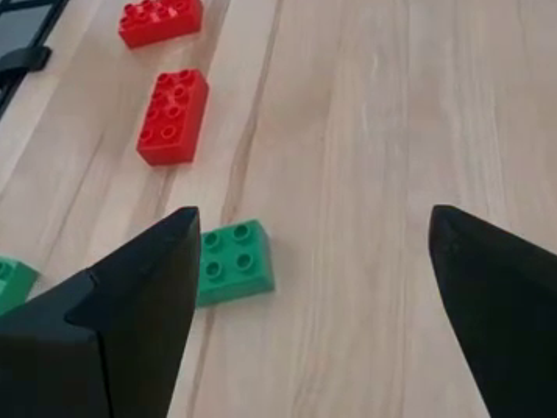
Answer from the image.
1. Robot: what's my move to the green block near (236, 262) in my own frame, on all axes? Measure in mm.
Measured from the fingertips in the gripper frame, the green block near (236, 262) lies 23 mm left, 84 mm down and 110 mm forward.
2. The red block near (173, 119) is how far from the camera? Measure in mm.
From the viewpoint of this photo, the red block near (173, 119) is 316 mm away.
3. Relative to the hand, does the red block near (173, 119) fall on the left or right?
Relative to the end effector, the red block near (173, 119) falls on the left.
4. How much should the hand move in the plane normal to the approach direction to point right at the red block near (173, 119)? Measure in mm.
To line the gripper up with the red block near (173, 119) in its own frame, it should move 66 mm left and 43 mm down.
